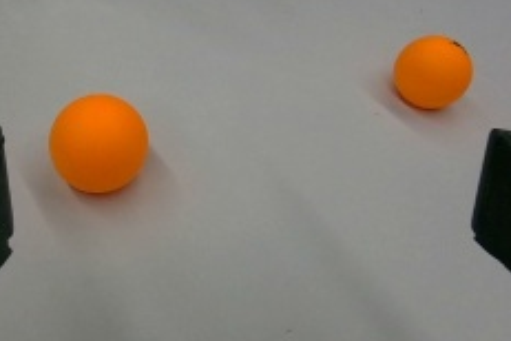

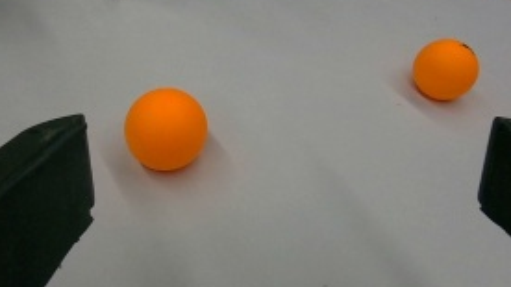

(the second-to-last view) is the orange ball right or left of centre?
Left

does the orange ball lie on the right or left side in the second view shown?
Left

